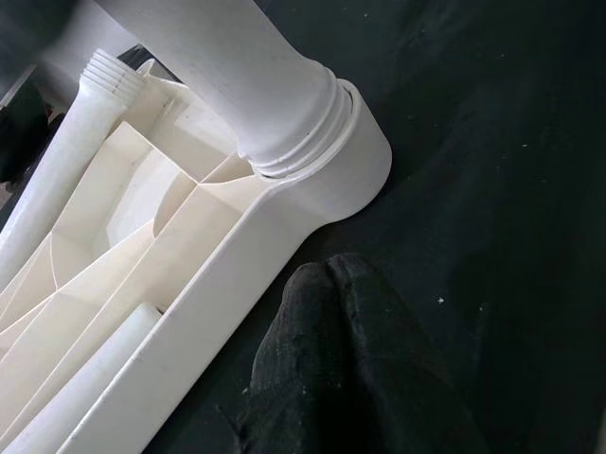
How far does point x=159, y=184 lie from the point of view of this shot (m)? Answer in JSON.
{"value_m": 0.308}

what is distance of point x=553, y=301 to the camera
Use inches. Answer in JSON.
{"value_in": 4.9}

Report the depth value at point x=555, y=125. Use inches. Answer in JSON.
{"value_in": 5.9}

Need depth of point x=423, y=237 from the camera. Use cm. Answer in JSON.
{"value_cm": 15.6}

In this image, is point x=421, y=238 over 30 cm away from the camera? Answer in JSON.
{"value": false}

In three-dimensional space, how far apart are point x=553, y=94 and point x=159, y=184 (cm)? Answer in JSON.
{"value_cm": 26.6}

